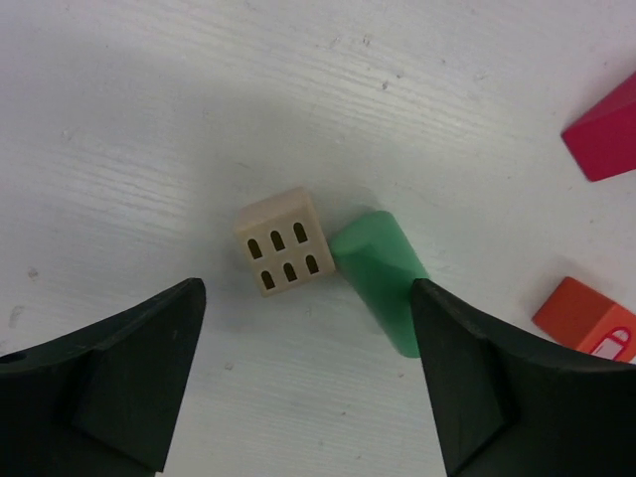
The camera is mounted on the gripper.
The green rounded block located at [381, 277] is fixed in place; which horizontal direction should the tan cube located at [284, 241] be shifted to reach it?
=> Right.
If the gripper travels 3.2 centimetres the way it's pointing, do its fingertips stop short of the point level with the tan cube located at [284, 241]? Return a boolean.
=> False
